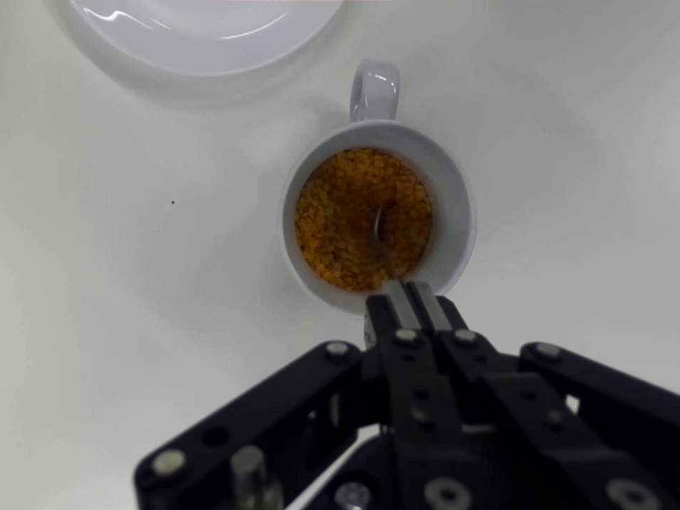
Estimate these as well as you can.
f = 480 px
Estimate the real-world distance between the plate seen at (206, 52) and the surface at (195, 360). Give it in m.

0.192 meters

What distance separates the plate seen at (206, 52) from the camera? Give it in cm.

28.5 centimeters

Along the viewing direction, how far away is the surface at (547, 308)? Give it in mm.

327 millimeters

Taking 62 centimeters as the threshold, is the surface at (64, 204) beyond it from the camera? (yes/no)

No

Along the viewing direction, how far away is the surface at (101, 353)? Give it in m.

0.306 meters

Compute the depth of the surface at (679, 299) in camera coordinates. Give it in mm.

332 millimeters

